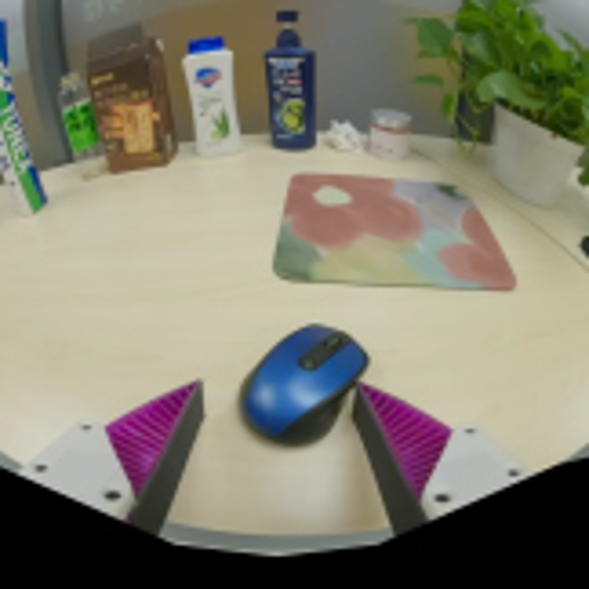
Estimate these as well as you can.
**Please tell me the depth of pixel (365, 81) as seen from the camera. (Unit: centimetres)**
That's 55.6 cm.

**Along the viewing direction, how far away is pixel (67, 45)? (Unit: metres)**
That's 0.403 m.

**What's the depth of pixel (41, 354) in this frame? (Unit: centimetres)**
Roughly 22.1 cm from the viewpoint.

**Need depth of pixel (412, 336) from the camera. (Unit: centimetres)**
24.1 cm.

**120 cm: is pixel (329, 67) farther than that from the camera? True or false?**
false

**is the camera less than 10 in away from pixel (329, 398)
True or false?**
true

